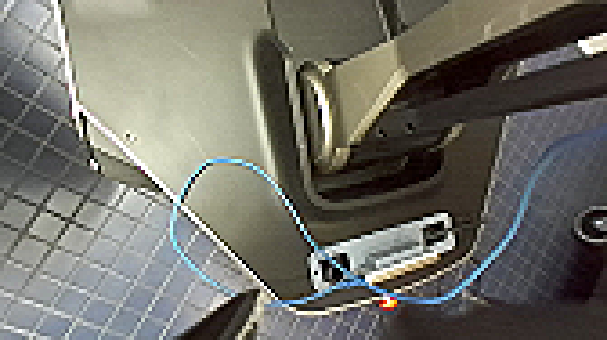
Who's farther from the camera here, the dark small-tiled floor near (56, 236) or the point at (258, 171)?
The dark small-tiled floor near (56, 236).

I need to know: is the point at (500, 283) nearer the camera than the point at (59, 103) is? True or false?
False.

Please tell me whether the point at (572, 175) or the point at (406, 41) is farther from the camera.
The point at (572, 175).

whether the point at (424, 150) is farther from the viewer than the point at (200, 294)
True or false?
False.

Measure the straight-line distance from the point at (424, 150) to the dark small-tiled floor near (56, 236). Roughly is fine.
643 millimetres.

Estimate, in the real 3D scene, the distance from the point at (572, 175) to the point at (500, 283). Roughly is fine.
456 millimetres.

